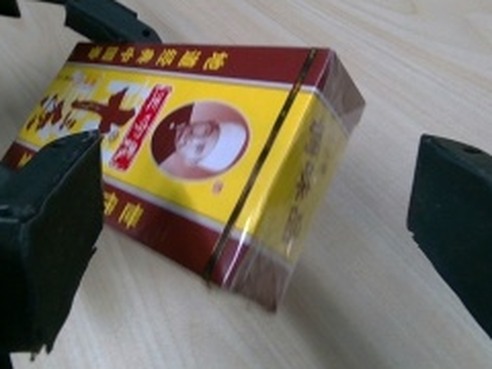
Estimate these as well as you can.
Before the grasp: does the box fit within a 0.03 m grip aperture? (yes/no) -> No.
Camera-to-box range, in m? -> The box has a depth from the camera of 0.113 m.
